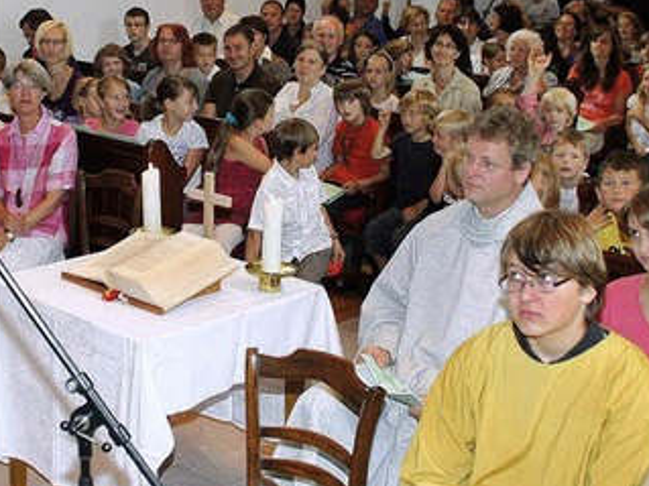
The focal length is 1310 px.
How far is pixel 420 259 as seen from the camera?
3923 millimetres

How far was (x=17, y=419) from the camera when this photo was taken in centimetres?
430

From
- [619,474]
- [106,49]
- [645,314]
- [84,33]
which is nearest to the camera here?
[619,474]

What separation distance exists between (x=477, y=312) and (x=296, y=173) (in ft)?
6.31

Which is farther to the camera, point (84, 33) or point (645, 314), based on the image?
point (84, 33)

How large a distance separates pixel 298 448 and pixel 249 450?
42 centimetres

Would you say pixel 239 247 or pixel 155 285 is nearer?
pixel 155 285

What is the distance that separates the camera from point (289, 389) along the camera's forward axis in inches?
177

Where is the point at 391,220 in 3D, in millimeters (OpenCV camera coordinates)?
(339, -114, 6677)

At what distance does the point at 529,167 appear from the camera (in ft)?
12.3

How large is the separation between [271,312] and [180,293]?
0.32m

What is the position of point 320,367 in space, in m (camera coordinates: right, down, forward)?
(-0.01, 0.32, 3.42)

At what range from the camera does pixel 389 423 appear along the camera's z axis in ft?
12.2

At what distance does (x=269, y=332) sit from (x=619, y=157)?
175cm

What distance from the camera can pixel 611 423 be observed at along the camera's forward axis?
276cm

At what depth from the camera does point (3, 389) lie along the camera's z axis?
169 inches

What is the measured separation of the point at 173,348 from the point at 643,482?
1561 millimetres

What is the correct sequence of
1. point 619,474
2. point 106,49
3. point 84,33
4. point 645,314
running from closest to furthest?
point 619,474
point 645,314
point 106,49
point 84,33

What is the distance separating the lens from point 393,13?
48.5ft

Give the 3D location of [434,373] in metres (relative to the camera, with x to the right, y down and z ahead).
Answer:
(0.31, 0.37, 3.79)

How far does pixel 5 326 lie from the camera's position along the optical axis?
13.9 ft

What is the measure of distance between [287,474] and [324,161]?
4.03 m

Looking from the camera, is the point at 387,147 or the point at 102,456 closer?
the point at 102,456
